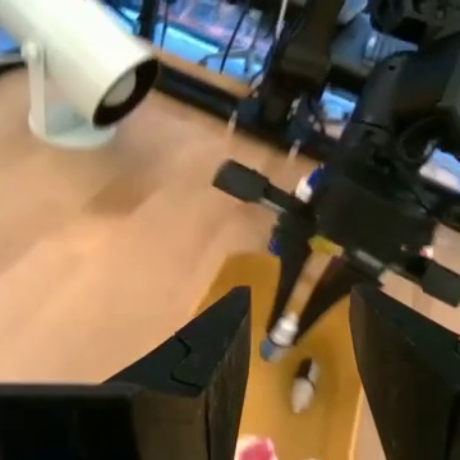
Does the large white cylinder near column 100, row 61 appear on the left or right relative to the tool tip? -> Left
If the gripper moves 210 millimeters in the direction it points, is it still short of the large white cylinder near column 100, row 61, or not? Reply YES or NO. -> YES
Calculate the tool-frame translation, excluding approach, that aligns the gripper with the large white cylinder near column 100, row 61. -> Left by 169 millimeters, then up by 78 millimeters
